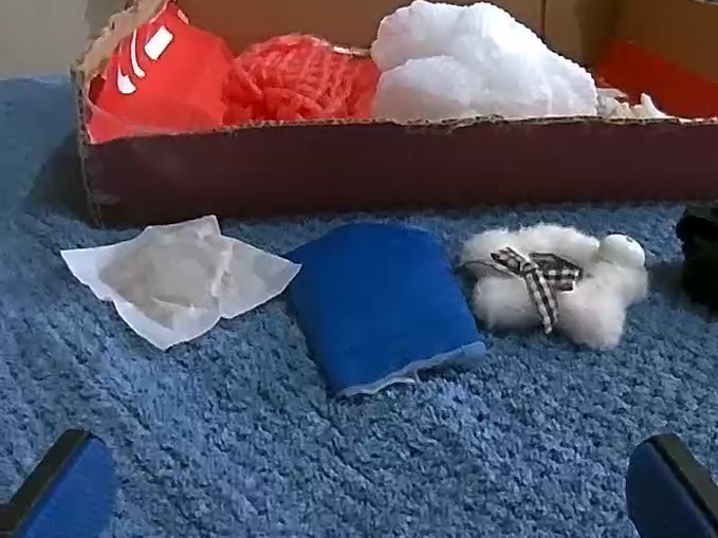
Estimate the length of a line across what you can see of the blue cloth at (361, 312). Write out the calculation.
True size ≈ 4.8 cm
Edge pixels: (306, 334), (455, 275)
Apparent size = √((455 − 306)² + (334 − 275)²) = 160 px
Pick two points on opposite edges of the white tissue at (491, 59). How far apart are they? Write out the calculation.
True size ≈ 8.0 cm
Edge pixels: (376, 62), (565, 58)
Apparent size = √((565 − 376)² + (62 − 58)²) = 189 px
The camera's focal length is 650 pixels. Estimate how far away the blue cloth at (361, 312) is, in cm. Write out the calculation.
Depth = focal length × true size ÷ apparent size = 650 × 4.8 ÷ 160 = 19.5 cm
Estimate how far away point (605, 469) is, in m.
0.141
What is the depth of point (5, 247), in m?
0.222
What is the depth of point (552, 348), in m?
0.183
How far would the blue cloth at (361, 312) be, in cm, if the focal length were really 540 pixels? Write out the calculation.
Depth = focal length × true size ÷ apparent size = 540 × 4.8 ÷ 160 = 16.2 cm
